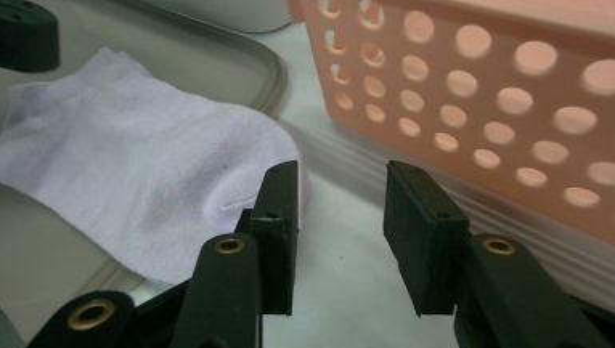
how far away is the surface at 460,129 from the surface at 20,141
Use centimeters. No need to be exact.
roughly 21 cm
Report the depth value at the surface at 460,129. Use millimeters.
Estimated at 118 mm.
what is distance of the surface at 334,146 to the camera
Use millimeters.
It's roughly 163 mm from the lens.
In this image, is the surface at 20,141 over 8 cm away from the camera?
yes
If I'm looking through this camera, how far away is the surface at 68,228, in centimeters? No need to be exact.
16 cm, roughly.
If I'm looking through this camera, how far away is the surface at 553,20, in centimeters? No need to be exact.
7 cm.
